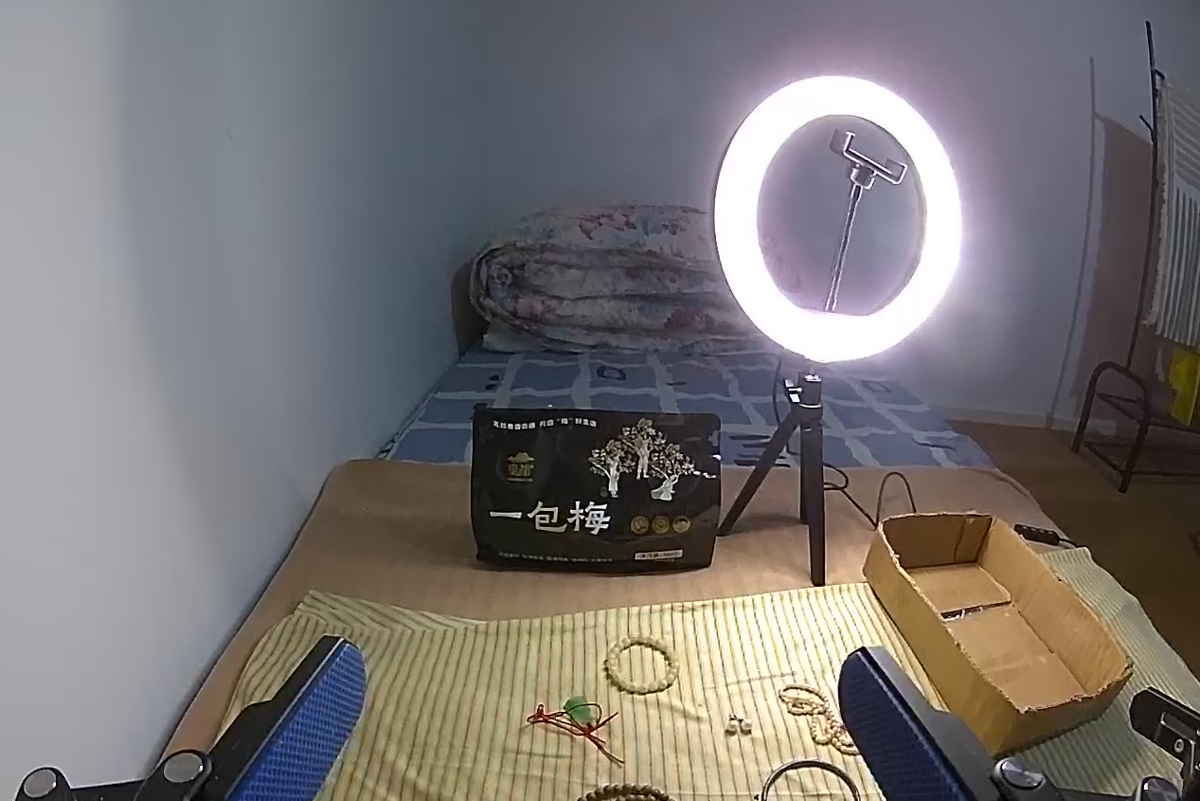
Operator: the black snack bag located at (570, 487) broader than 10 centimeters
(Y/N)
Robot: Y
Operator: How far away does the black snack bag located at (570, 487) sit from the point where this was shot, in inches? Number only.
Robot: 21.2
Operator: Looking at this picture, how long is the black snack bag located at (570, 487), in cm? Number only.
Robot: 23.5
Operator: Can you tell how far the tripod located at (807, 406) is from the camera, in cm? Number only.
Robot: 52.1
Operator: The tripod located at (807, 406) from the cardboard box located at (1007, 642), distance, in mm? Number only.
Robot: 303
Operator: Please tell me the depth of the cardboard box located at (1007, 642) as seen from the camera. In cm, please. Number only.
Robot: 43.2
